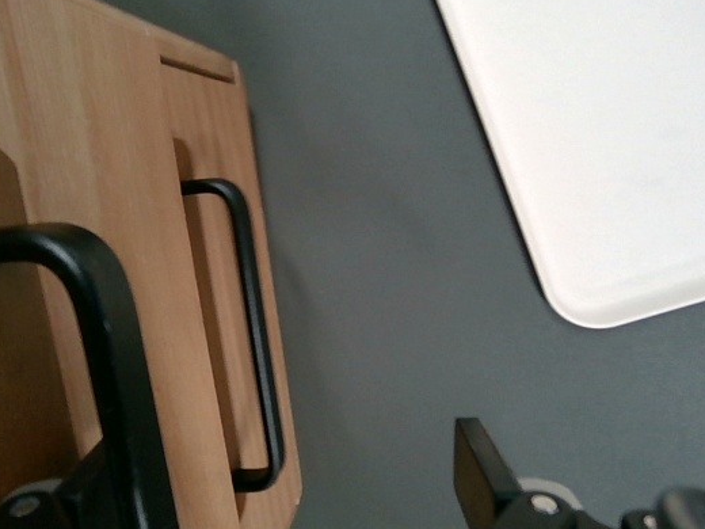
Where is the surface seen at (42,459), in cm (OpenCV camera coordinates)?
(-8.5, 5.3, 14.0)

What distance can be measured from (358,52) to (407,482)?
0.32 metres

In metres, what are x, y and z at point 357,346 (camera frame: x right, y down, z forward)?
(0.003, 0.061, 0.394)

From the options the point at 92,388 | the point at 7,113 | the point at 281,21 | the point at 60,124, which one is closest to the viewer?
the point at 92,388

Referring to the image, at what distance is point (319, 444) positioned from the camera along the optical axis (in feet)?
1.37

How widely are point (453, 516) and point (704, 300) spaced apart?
0.778ft

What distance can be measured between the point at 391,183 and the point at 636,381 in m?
0.21

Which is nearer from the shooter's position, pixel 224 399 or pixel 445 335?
pixel 224 399

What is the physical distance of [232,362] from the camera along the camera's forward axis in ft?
0.92

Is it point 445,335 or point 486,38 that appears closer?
point 486,38

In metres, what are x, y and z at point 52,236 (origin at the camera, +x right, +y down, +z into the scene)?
(-0.069, -0.006, 0.115)

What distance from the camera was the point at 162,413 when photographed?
0.20m

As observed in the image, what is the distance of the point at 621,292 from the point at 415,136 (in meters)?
0.17

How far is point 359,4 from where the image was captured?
339mm

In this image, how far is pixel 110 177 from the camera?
181 mm

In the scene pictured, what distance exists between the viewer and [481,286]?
0.37 m

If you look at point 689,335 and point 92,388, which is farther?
point 689,335

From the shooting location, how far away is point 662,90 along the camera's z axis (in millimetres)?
323

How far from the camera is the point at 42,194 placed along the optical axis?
148mm

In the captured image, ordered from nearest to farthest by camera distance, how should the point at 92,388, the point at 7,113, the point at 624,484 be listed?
1. the point at 92,388
2. the point at 7,113
3. the point at 624,484

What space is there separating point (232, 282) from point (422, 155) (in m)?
0.16

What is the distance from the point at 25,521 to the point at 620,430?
1.252 ft

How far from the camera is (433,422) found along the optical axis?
39.8cm
